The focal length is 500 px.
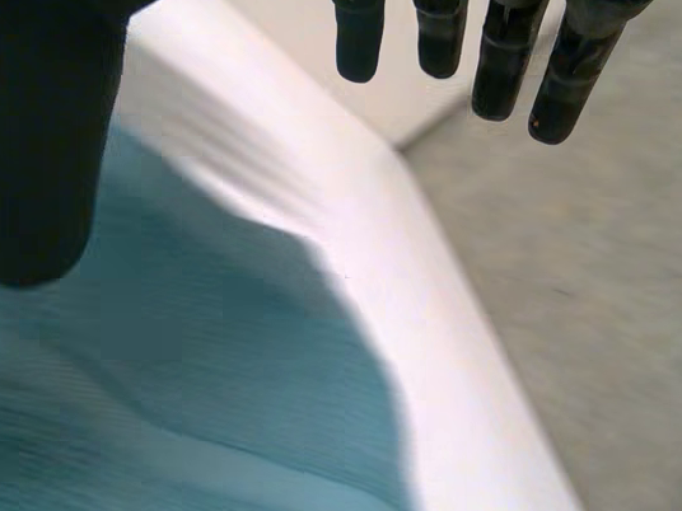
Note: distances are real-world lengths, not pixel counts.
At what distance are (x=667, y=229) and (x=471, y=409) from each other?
321 mm

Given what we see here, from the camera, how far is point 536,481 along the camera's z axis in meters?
0.473

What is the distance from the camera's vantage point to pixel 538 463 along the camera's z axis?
1.651ft

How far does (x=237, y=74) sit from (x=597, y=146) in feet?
1.522

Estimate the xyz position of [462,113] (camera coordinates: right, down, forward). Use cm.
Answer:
(19.4, -22.7, 80.0)

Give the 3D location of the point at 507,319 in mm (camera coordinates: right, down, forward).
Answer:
(213, 82, 642)

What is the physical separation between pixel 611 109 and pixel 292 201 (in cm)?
48.1

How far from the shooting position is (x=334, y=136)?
593mm

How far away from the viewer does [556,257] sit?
0.629 m

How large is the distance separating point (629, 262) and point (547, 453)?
0.772ft

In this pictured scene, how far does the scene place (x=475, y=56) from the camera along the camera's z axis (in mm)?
735

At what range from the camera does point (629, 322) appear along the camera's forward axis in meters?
0.553

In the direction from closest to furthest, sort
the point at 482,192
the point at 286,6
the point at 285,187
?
1. the point at 285,187
2. the point at 286,6
3. the point at 482,192

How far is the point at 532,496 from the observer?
1.449 ft

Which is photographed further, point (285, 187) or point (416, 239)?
point (416, 239)

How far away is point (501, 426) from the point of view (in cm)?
48.6

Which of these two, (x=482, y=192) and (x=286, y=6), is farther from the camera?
(x=482, y=192)

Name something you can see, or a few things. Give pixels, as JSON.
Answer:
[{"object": "teal cloth", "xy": [194, 423]}]
